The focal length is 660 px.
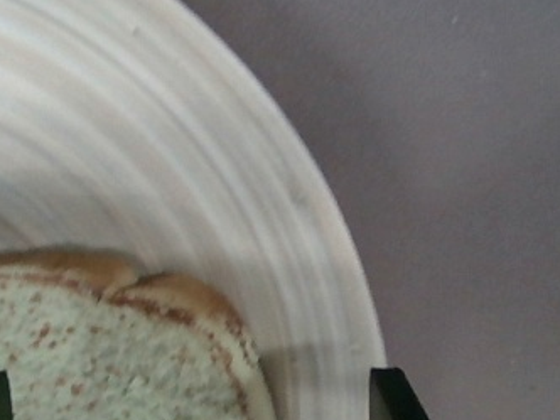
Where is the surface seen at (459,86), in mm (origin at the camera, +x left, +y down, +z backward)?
(-54, -37, -198)

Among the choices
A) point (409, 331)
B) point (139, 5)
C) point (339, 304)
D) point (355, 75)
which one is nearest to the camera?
point (139, 5)

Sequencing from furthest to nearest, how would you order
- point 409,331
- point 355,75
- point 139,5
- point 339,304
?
point 409,331 → point 355,75 → point 339,304 → point 139,5

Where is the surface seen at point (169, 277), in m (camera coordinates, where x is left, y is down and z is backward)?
(0.031, 0.019, -0.184)

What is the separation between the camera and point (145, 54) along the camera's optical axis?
15.7 centimetres

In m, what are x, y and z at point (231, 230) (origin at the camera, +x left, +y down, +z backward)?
(0.013, 0.005, -0.175)

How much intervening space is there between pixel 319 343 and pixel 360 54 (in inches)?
3.31

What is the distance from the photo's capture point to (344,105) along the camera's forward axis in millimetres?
198

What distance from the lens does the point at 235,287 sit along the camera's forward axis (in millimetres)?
183

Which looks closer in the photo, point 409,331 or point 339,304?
point 339,304

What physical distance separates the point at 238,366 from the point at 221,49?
8.5cm

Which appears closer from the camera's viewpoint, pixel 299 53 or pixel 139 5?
pixel 139 5

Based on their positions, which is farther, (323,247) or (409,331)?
(409,331)

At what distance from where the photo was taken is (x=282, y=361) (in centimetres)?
18.7

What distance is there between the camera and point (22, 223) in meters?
0.189

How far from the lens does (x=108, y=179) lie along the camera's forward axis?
0.180 m

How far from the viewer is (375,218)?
0.208 m

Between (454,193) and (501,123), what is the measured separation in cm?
2.5

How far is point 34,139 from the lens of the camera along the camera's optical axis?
0.177 metres

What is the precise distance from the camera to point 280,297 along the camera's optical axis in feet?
0.588

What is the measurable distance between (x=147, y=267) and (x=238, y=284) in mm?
28

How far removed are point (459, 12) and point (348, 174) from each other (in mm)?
58

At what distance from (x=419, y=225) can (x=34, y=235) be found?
11.8cm
